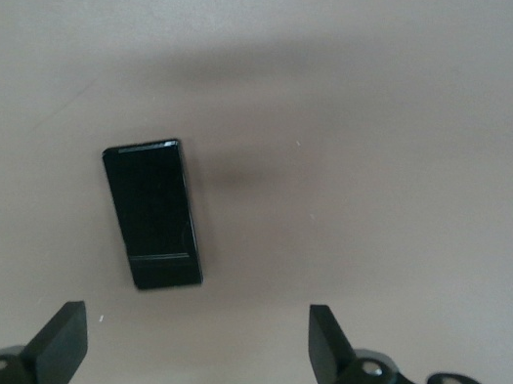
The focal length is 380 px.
Query: Is the phone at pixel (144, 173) less than 11 cm away from the gripper tips or not?
Result: No.
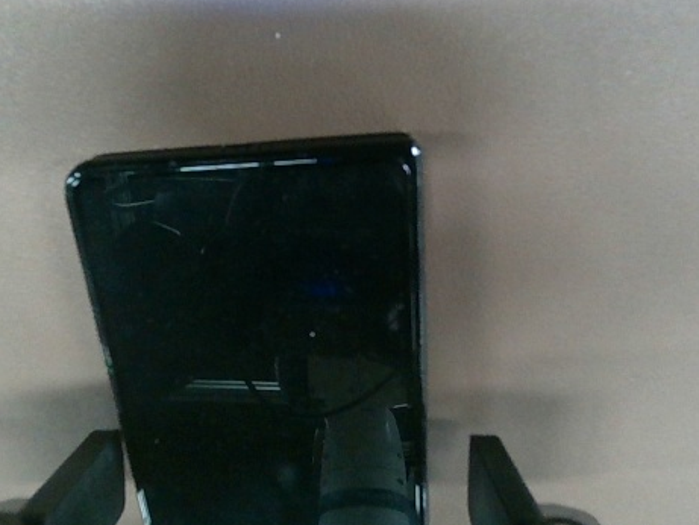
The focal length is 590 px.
Query: Is the phone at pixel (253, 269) less than 11 cm away from the gripper tips or not?
Result: Yes.
